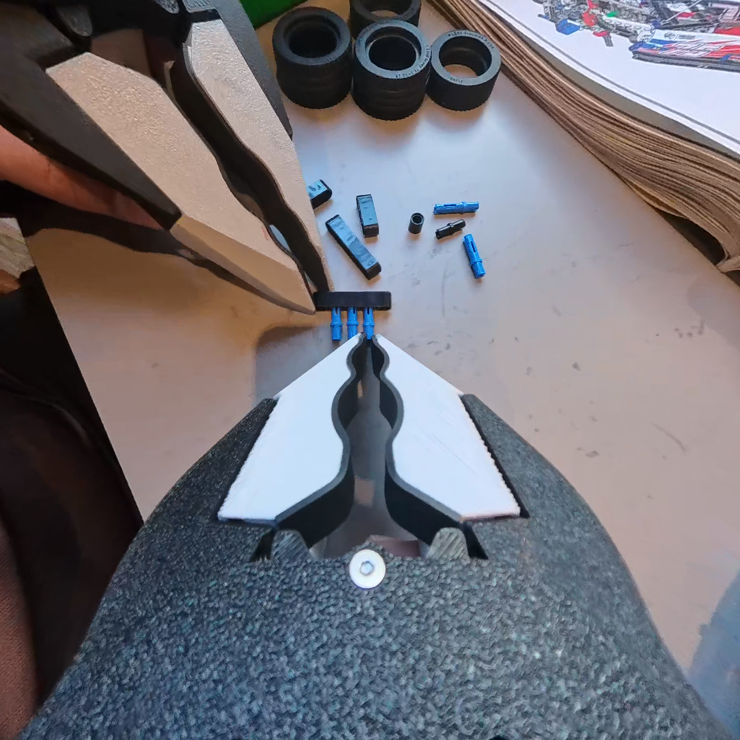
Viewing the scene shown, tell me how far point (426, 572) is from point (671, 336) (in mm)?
191

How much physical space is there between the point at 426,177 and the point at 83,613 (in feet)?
0.98

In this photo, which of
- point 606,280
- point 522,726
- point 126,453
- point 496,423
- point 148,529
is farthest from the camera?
point 606,280

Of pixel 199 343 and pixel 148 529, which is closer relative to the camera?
pixel 148 529

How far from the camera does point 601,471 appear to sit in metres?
0.15

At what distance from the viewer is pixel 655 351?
0.16 m

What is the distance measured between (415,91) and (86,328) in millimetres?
214

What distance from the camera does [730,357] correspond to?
0.16m

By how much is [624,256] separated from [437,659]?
209 mm

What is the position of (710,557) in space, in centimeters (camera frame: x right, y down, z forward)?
(15.3, 8.4, 14.0)

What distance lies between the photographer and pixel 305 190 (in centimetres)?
13.4

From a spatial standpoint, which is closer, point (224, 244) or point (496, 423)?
point (496, 423)

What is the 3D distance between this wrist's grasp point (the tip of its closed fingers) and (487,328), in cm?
6.2

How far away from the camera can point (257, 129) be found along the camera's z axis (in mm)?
119

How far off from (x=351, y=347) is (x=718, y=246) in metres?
0.22

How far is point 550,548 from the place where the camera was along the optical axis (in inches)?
2.31

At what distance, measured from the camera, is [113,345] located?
15.2 centimetres

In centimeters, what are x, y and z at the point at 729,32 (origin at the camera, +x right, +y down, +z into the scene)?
(20.1, -18.9, 17.4)

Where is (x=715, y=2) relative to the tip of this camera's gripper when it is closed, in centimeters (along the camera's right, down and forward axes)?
(21.1, -21.0, 3.7)

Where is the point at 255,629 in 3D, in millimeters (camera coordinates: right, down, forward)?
(-16, 37, 45)

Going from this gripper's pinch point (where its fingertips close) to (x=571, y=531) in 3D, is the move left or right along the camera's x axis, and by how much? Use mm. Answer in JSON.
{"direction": "right", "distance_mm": 40}

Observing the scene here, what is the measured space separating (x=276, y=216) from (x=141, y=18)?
6.7 centimetres

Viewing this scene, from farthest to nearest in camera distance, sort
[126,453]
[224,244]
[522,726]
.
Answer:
[126,453]
[224,244]
[522,726]

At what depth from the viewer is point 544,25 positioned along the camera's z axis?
180 millimetres

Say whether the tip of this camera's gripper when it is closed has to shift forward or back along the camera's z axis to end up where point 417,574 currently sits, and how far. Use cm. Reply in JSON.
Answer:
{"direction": "back", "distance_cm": 10.2}

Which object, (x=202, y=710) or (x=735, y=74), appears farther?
(x=735, y=74)

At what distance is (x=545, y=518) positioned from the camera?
0.208ft
